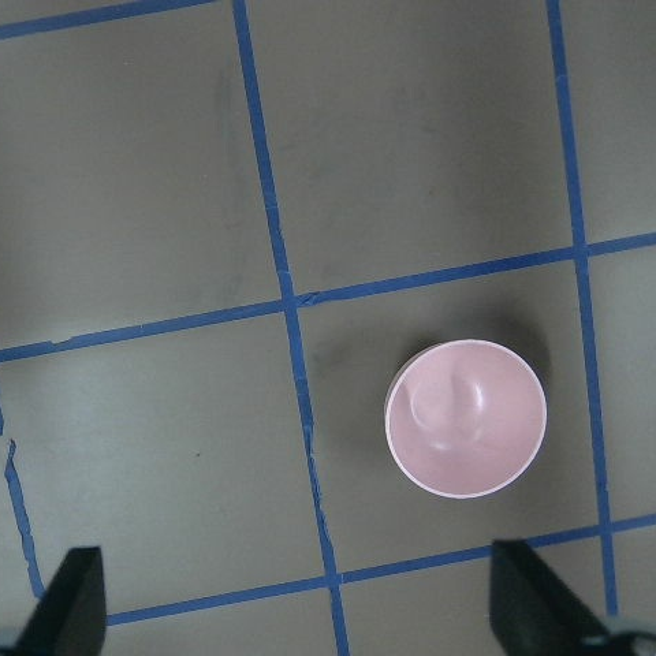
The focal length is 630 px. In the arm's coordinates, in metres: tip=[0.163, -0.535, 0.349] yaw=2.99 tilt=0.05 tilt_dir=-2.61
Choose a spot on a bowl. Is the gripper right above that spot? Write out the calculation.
Bowl: pixel (466, 403)
Going straight down, the gripper lands at: (248, 370)
Offset right in the image ≈ 0.178 m
Offset up in the image ≈ -0.032 m
Image right, in the arm's axes = (cos(yaw), sin(yaw)) = (cos(2.99), sin(2.99)) = (-0.989, 0.151)
Image up, in the arm's axes = (-sin(yaw), cos(yaw)) = (-0.151, -0.989)
Move = offset right × image right + offset up × image up = 0.178 × (-0.989, 0.151) + (-0.032) × (-0.151, -0.989) = (-0.171, 0.059) m
Target = tip + move = (0.163, -0.535) + (-0.171, 0.059) = (-0.008, -0.476) m
Length of the move = √((-0.171)² + 0.059²) = 0.181 m
Lined up (within 0.02 m)? 0.181 ≥ 0.02, so no
